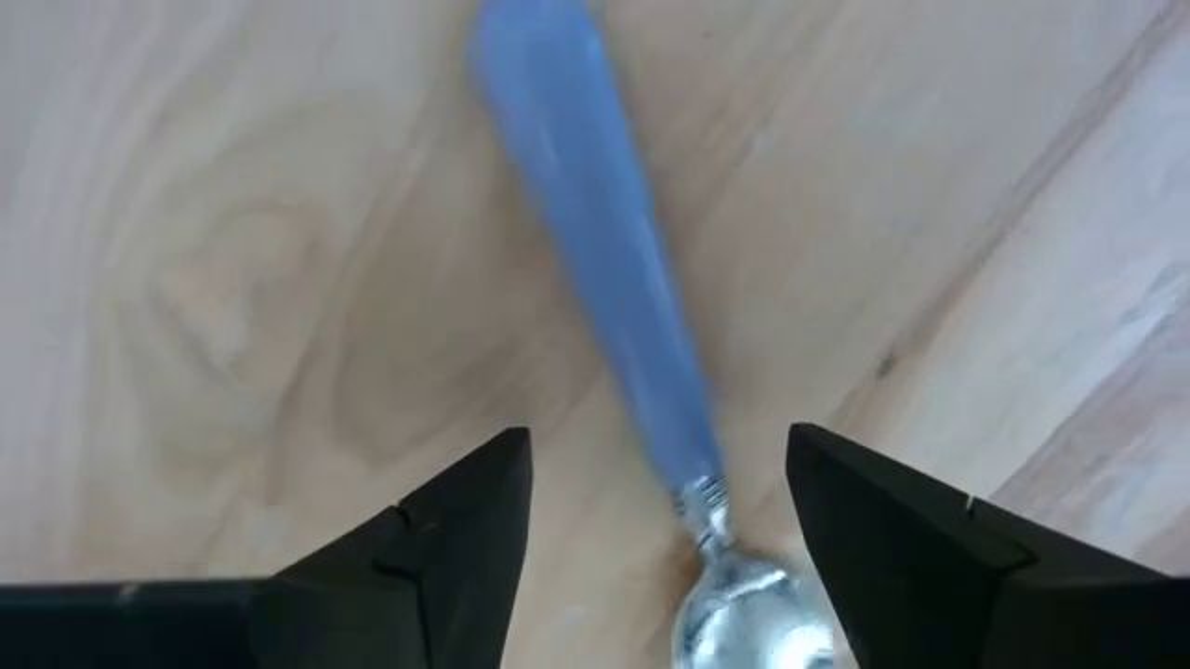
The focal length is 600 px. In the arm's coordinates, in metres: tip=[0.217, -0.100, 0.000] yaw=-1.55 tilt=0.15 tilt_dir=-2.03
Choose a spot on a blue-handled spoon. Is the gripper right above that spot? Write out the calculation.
Blue-handled spoon: pixel (623, 372)
Spot straight below the gripper: (647, 423)
Offset right in the picture: about -0.004 m
Offset up in the picture: about 0.010 m
Picture right, in the arm's axes = (cos(yaw), sin(yaw)) = (cos(-1.55), sin(-1.55)) = (0.021, -1.000)
Picture up, in the arm's axes = (-sin(yaw), cos(yaw)) = (1.000, 0.021)
Move = offset right * picture right + offset up * picture up = -0.004 * (0.021, -1.000) + 0.010 * (1.000, 0.021) = (0.010, 0.004) m
New position = tip + move = (0.217, -0.100) + (0.010, 0.004) = (0.227, -0.096) m
Length of the move = sqrt(0.010^2 + 0.004^2) = 0.011 m
Lined up (within 0.02 m)? 0.011 < 0.02, so yes
